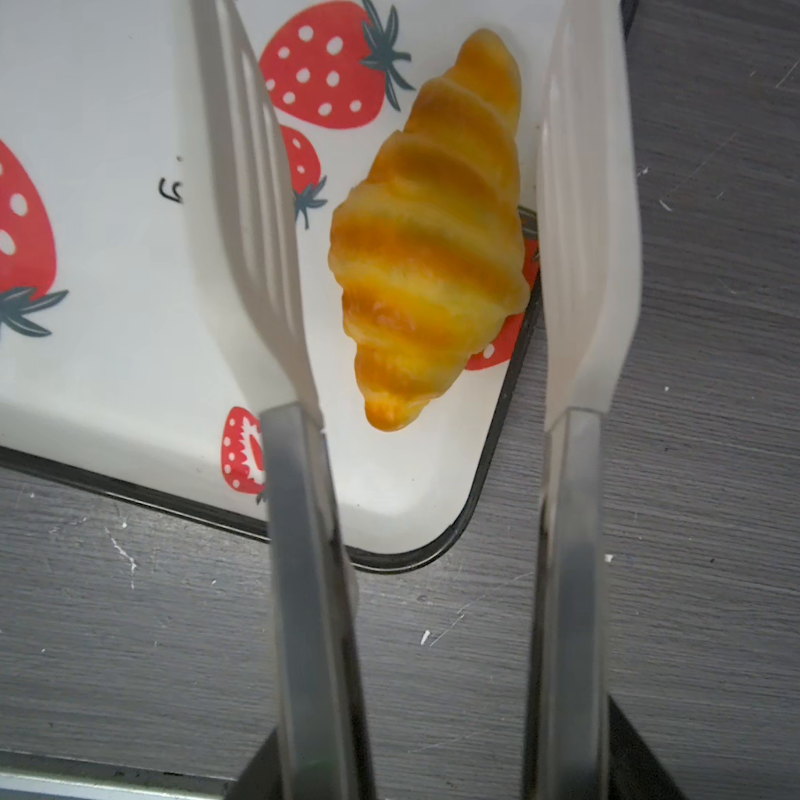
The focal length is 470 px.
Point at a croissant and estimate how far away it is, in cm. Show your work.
Position in the image: (433, 238)
Endpoints: (330, 236), (520, 227)
Span in the image = sqrt((520 - 330)^2 + (236 - 227)^2) = 190 px
Physical span ≈ 7.3 cm
Depth = focal length * physical span / span in the image = 470 * 7.3 / 190 = 18.1 cm
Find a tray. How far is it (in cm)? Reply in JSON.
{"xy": [91, 405], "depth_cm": 21.4}
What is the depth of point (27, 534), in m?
0.230
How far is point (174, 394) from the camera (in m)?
0.217
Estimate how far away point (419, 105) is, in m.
0.180
